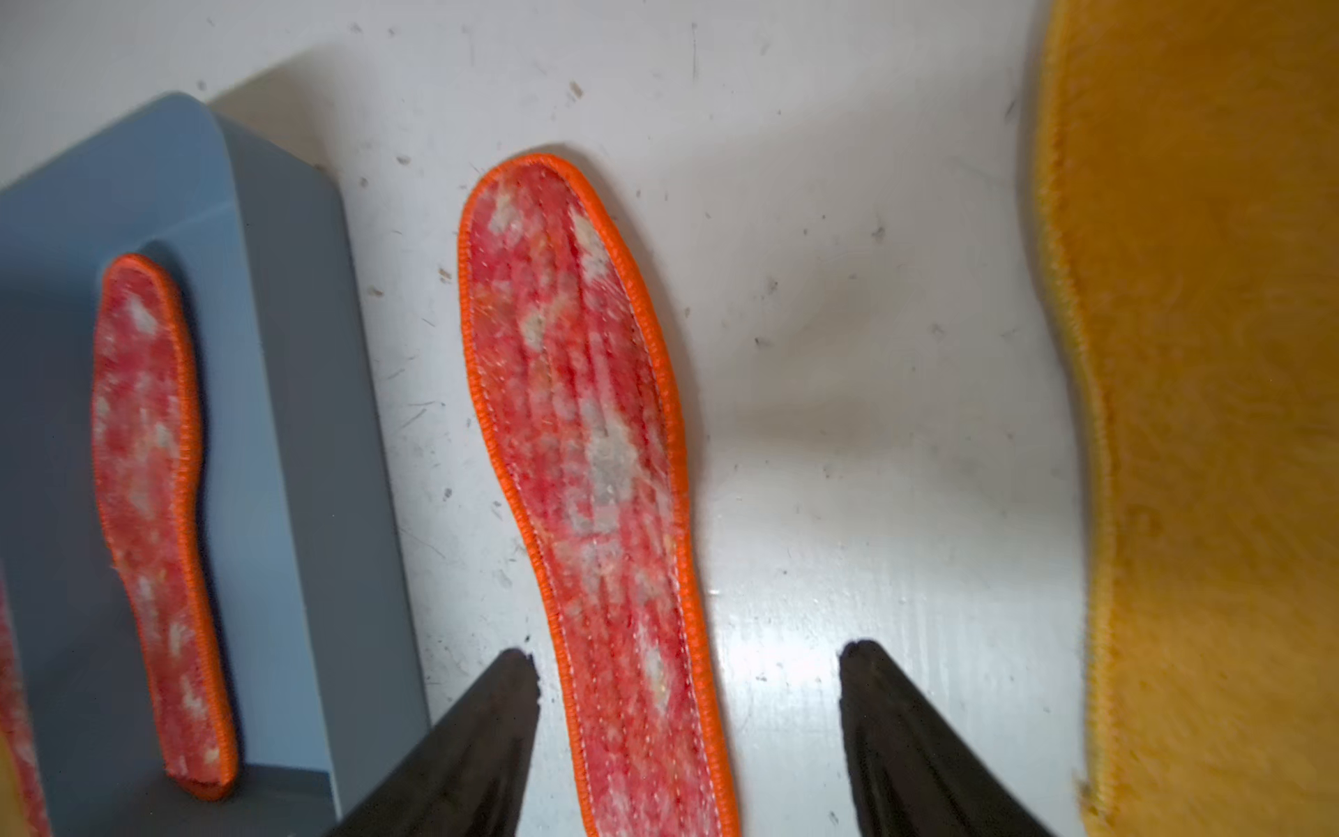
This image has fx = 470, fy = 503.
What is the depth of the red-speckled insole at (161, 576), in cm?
20.3
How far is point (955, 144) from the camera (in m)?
0.126
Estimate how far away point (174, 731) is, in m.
0.221
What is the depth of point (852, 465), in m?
0.138
